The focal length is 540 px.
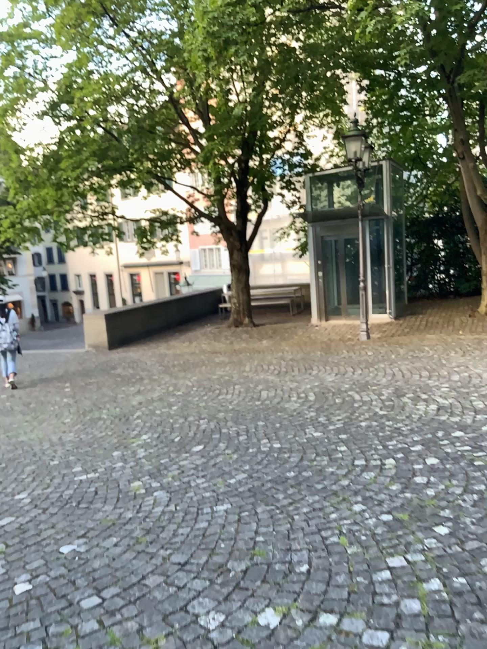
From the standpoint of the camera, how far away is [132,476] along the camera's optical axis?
3.92 m

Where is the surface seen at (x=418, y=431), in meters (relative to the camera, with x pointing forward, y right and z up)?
(4.06, 1.32, -0.85)

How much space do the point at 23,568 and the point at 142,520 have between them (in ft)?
2.21

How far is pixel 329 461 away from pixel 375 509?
82 cm

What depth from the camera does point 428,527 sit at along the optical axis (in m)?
2.62

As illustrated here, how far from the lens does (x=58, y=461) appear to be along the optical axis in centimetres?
449

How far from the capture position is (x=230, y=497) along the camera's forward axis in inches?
130

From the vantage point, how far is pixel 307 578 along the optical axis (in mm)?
2318

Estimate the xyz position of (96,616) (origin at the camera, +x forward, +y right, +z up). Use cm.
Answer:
(224, -60, -123)

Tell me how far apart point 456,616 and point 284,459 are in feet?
6.35

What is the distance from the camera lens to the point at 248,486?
3.43m

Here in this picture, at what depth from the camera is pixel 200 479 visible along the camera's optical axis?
3.69 m

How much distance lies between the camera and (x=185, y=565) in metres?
2.56

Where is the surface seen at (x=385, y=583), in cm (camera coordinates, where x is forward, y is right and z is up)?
(221, 58, -108)

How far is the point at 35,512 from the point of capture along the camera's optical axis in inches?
137
